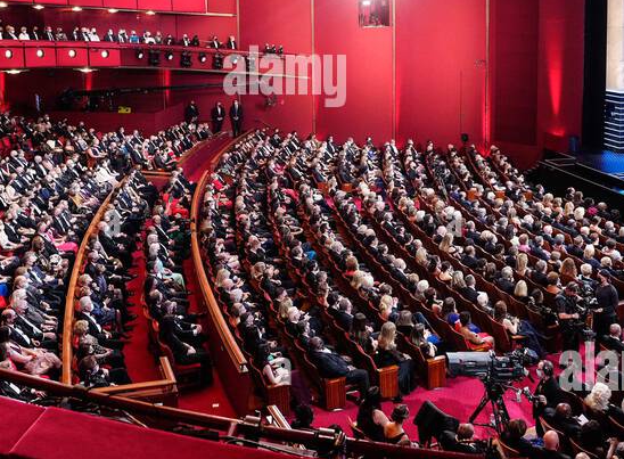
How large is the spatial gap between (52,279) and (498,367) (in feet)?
19.8

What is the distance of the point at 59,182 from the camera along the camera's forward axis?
581 inches

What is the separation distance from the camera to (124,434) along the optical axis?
2324 mm

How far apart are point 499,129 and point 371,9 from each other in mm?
6157

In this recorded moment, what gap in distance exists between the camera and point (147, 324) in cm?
979

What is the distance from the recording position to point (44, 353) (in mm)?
7026

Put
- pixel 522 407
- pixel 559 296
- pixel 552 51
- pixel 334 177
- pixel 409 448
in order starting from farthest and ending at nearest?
1. pixel 552 51
2. pixel 334 177
3. pixel 559 296
4. pixel 522 407
5. pixel 409 448

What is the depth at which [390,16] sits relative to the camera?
77.7 ft

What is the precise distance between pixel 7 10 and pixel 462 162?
15255 mm

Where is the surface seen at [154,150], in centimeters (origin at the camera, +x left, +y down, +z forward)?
(438, -221, 1880)

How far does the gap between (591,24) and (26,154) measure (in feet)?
52.9

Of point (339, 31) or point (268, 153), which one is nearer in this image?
point (268, 153)

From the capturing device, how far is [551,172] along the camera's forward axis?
19.5m

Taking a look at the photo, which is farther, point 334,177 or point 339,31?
point 339,31

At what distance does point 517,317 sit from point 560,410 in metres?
3.39

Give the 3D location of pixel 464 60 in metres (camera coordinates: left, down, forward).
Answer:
(-5.41, -6.06, 24.19)

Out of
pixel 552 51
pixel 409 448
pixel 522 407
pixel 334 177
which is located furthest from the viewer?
pixel 552 51

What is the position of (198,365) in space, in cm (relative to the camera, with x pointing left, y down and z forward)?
(135, 155, 840)

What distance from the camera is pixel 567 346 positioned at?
9.68 m

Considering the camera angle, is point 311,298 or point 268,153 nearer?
point 311,298

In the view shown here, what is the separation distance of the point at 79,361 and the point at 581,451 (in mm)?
4689

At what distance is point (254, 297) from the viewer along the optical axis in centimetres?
1022

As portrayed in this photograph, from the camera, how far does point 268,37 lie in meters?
24.0
